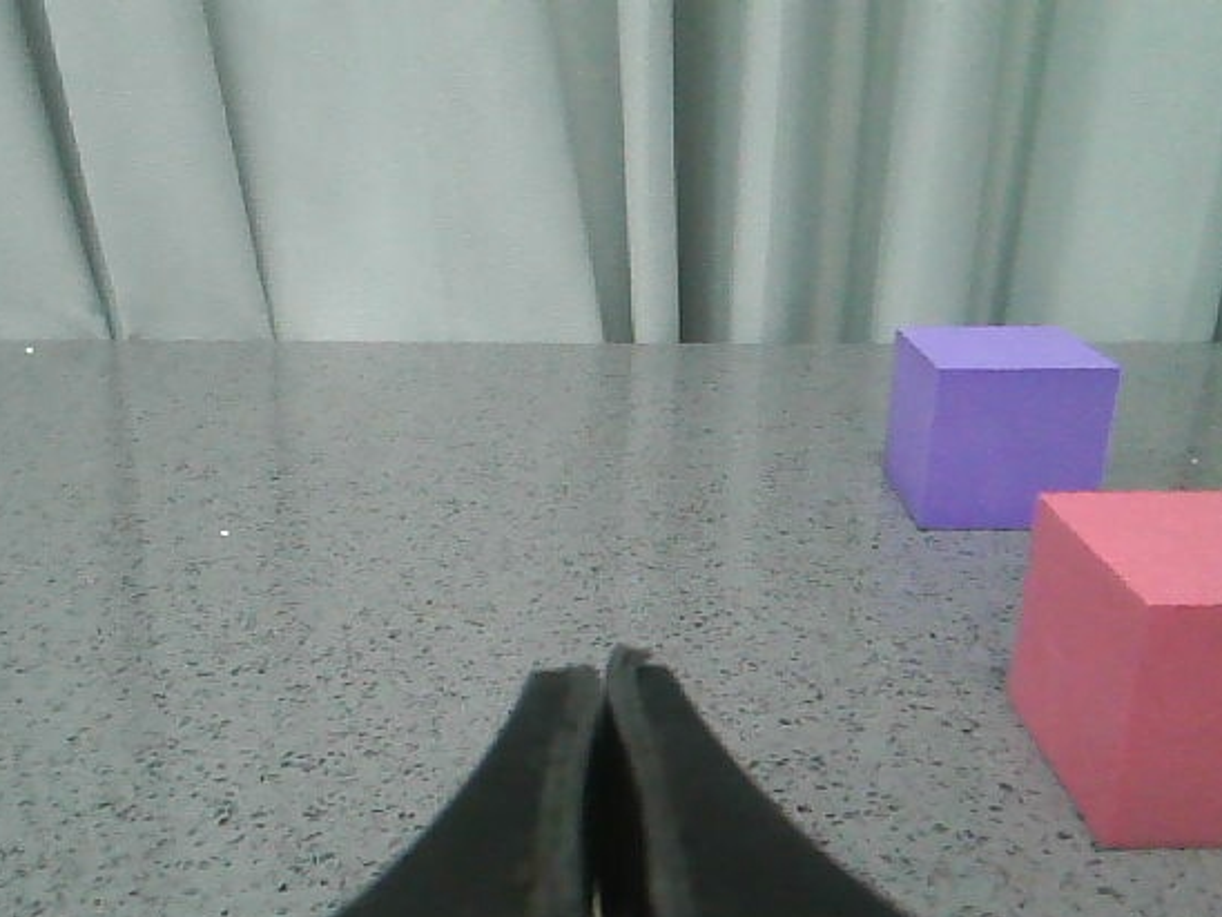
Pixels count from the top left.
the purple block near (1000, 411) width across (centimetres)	8.0
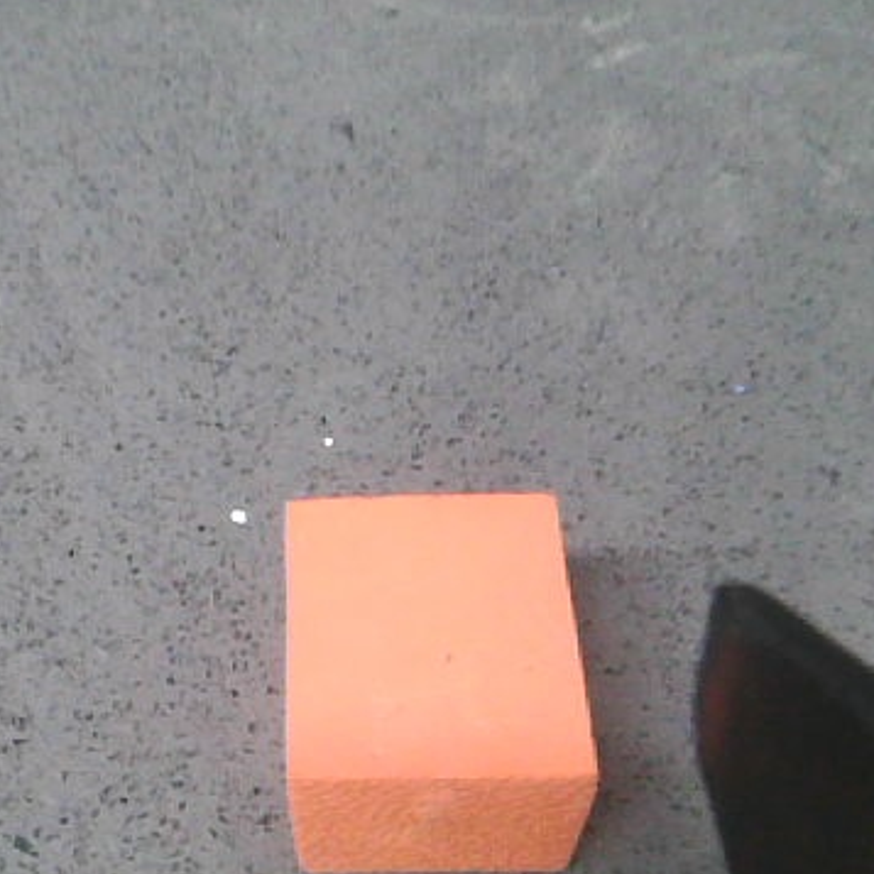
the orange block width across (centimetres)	6.0
